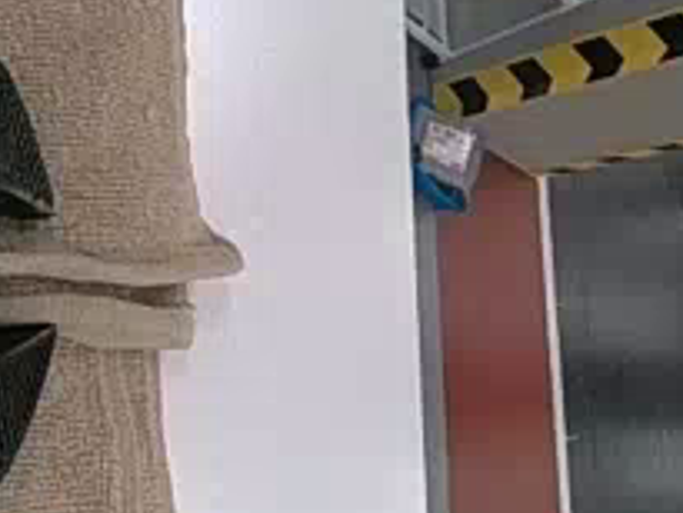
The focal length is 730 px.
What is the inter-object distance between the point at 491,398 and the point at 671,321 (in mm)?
2684

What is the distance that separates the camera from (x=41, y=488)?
20.2 centimetres

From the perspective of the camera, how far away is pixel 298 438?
0.30m

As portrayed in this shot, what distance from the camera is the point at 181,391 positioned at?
25.2 centimetres

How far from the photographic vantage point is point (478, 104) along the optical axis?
2198 mm

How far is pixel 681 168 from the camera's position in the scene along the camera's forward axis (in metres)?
5.46

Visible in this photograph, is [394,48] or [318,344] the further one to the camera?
[394,48]

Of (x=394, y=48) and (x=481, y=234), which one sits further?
(x=481, y=234)

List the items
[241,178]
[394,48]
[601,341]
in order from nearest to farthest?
[241,178] → [394,48] → [601,341]

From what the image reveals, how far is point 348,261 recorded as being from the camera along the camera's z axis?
0.35 meters

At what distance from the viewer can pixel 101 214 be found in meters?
0.23

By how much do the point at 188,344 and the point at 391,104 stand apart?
0.21 metres

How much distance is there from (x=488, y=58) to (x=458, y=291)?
0.69 metres

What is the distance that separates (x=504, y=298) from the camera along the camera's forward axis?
2.51 m

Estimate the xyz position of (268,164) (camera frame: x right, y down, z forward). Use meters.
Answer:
(-0.032, -0.039, 0.310)

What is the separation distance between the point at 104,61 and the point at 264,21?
0.342 ft

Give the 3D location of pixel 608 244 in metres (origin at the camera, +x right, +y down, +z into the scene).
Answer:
(1.297, -0.056, 3.615)

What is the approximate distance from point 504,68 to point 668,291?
118.21 inches

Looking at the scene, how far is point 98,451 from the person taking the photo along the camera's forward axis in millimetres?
216

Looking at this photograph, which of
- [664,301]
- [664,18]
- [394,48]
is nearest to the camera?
[394,48]

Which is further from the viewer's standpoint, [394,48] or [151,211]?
[394,48]

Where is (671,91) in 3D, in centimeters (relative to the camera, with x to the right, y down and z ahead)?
(93.9, -47.2, 212.4)

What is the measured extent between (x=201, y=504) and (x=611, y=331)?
350.2 cm
